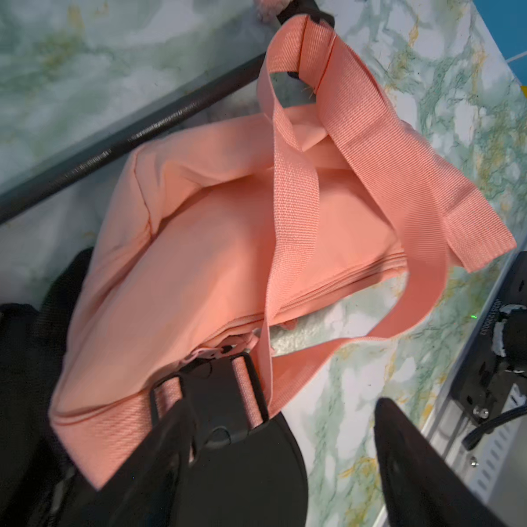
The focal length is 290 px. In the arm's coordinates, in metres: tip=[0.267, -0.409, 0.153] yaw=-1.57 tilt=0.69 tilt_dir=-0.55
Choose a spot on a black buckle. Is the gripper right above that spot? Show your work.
Black buckle: pixel (207, 377)
Going straight down, the gripper lands at: (219, 354)
Error right in the picture: about -0.008 m
Error up in the picture: about -0.010 m
Picture right, in the arm's axes = (cos(yaw), sin(yaw)) = (cos(-1.57), sin(-1.57)) = (0.001, -1.000)
Picture up, in the arm's axes = (-sin(yaw), cos(yaw)) = (1.000, 0.001)
Move = error right * picture right + error up * picture up = -0.008 * (0.001, -1.000) + (-0.010) * (1.000, 0.001) = (-0.010, 0.008) m
Target = tip + move = (0.267, -0.409) + (-0.010, 0.008) = (0.257, -0.401) m
Length of the move = sqrt((-0.010)^2 + 0.008^2) = 0.013 m
Lined up (within 0.02 m)? 0.013 < 0.02, so yes
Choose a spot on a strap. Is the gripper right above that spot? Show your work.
Strap: pixel (385, 152)
Going straight down, the gripper lands at: (219, 354)
Error right in the picture: about 0.101 m
Error up in the picture: about 0.119 m
Picture right, in the arm's axes = (cos(yaw), sin(yaw)) = (cos(-1.57), sin(-1.57)) = (0.001, -1.000)
Picture up, in the arm's axes = (-sin(yaw), cos(yaw)) = (1.000, 0.001)
Move = error right * picture right + error up * picture up = 0.101 * (0.001, -1.000) + 0.119 * (1.000, 0.001) = (0.119, -0.101) m
Target = tip + move = (0.267, -0.409) + (0.119, -0.101) = (0.386, -0.510) m
Length of the move = sqrt(0.119^2 + (-0.101)^2) = 0.156 m
Lined up (within 0.02 m)? 0.156 >= 0.02, so no
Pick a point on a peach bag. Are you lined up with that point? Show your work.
Peach bag: pixel (207, 227)
Going straight down, the gripper lands at: (219, 354)
Error right in the picture: about -0.007 m
Error up in the picture: about 0.072 m
Picture right, in the arm's axes = (cos(yaw), sin(yaw)) = (cos(-1.57), sin(-1.57)) = (0.001, -1.000)
Picture up, in the arm's axes = (-sin(yaw), cos(yaw)) = (1.000, 0.001)
Move = error right * picture right + error up * picture up = -0.007 * (0.001, -1.000) + 0.072 * (1.000, 0.001) = (0.072, 0.007) m
Target = tip + move = (0.267, -0.409) + (0.072, 0.007) = (0.339, -0.402) m
Length of the move = sqrt(0.072^2 + 0.007^2) = 0.072 m
Lined up (within 0.02 m)? 0.072 >= 0.02, so no
